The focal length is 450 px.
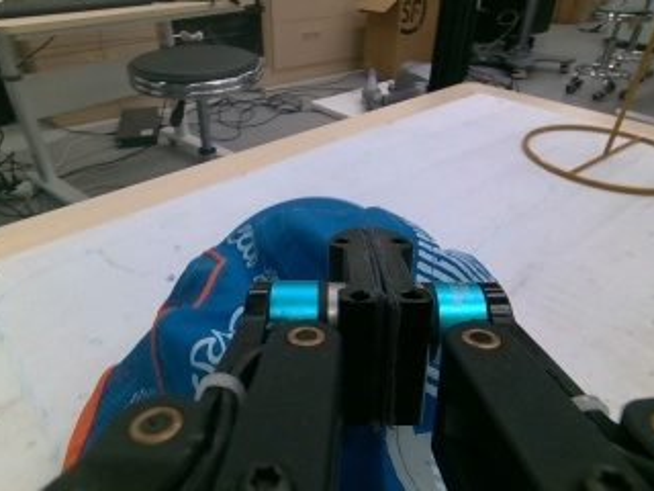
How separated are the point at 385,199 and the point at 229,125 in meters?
2.037

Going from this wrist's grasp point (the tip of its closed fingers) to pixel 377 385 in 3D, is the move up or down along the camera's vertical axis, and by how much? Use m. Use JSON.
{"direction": "down", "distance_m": 0.020}

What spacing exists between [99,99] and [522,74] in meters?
2.816

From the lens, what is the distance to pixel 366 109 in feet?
7.825

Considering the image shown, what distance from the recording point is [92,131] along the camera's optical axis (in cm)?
217.0

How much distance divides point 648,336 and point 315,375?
0.258 m

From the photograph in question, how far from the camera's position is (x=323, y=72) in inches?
118.92

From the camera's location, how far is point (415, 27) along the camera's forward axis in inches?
109.55

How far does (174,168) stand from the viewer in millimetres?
1841

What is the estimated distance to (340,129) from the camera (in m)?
0.529

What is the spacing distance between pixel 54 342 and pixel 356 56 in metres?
3.218

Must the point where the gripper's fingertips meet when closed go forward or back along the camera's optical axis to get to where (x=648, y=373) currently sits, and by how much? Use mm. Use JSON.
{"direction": "forward", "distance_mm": 110}

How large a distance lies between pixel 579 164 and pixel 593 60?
351.0cm

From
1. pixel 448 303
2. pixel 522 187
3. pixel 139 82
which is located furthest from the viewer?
pixel 139 82

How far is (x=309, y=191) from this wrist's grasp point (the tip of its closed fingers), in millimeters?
269

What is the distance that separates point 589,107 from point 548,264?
2.864 metres

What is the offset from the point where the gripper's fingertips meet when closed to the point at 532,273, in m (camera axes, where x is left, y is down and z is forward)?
(-0.126, 0.011, 0.177)

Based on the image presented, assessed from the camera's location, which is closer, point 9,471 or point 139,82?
point 9,471

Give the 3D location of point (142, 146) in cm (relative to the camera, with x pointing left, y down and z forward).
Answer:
(85.0, -45.5, 202.3)

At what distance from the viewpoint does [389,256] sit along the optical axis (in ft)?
0.343

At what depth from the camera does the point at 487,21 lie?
3.477 meters

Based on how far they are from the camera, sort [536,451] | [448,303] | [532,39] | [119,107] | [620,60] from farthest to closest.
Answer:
[532,39] > [620,60] > [119,107] > [448,303] > [536,451]

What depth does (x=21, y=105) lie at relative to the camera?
1434 millimetres

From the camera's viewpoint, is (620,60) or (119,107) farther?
(620,60)

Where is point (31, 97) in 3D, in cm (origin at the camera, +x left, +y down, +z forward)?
(99.0, -49.7, 146.5)

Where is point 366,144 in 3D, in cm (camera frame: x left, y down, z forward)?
(-4.1, -10.5, 46.1)

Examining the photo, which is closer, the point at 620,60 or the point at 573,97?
the point at 573,97
